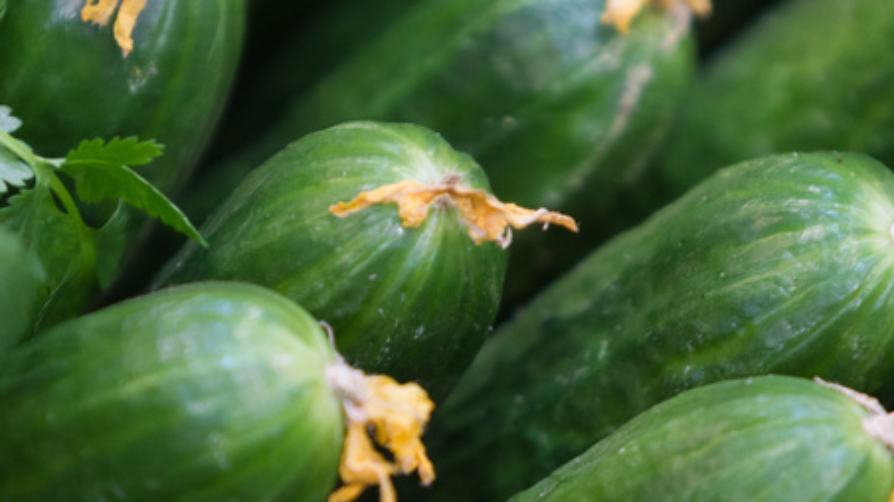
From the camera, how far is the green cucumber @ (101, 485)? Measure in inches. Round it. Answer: 11 inches
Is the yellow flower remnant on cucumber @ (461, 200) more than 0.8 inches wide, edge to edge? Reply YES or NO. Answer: NO
